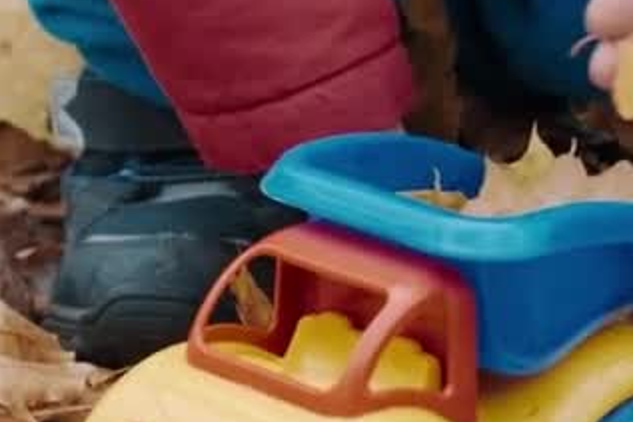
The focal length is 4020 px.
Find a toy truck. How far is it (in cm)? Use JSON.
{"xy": [398, 419], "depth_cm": 121.1}
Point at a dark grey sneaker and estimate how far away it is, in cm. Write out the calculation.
Location: (142, 227)
Edge pixels: (132, 363), (152, 105)
Apparent size = sqrt((152 - 132)^2 + (363 - 105)^2) = 259 px
True size: about 9.4 cm
Distance = focal length * true size / apparent size = 4020 * 9.4 / 259 = 145.9 cm
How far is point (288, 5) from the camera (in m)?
1.374
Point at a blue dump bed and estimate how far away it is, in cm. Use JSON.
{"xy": [490, 251], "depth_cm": 121.1}
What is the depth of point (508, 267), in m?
1.226
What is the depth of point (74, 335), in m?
1.438
